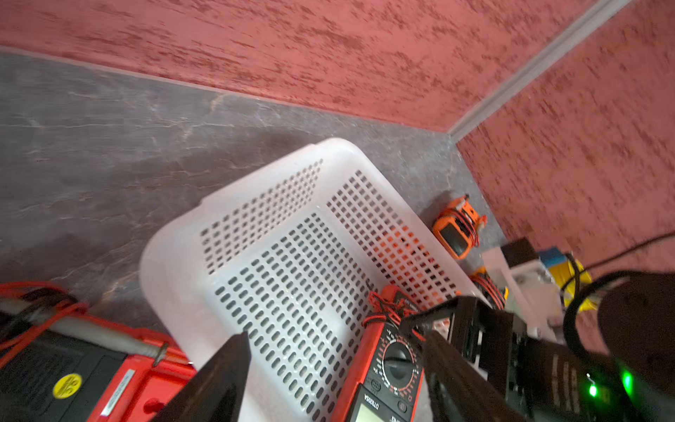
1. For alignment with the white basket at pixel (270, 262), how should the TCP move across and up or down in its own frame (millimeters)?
82 mm to the left / 105 mm down
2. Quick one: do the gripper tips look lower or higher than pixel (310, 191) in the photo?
lower
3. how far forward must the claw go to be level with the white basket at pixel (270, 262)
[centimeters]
17.9 cm
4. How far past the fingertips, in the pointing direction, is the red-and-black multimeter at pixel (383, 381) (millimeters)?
93 mm
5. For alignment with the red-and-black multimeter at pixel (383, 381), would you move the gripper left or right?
right
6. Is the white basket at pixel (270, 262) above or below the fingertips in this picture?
above
